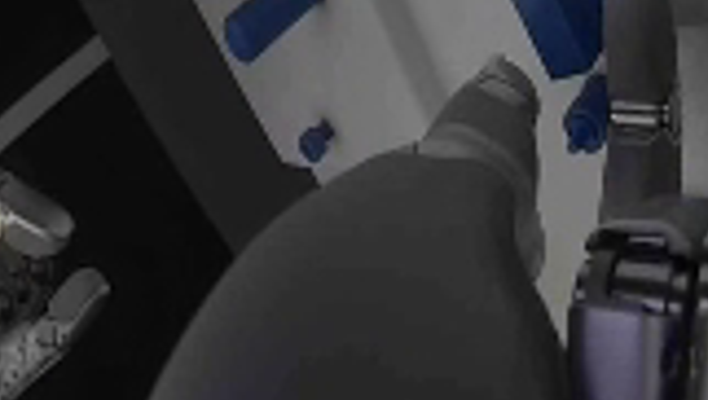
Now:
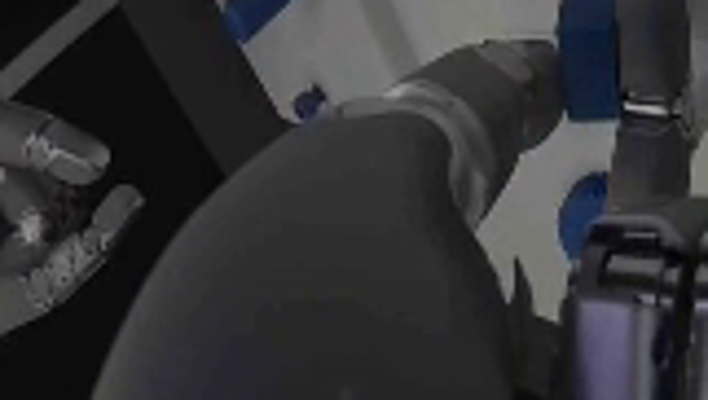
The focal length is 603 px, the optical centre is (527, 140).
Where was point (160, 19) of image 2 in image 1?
[150, 65]
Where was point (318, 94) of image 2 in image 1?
[327, 129]
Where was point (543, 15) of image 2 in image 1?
hidden
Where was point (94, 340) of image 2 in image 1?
out of view
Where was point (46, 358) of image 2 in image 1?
out of view
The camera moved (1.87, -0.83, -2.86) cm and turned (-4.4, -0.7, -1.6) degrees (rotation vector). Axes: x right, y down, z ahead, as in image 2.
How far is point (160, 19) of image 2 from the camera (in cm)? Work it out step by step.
Match in image 1: (150, 65)
Lens distortion: too large to triangulate
Depth by eye ≈ 51.1 cm
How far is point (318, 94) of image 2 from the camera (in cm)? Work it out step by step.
Match in image 1: (327, 129)
Lens distortion: too large to triangulate
Depth by eye ≈ 30.3 cm
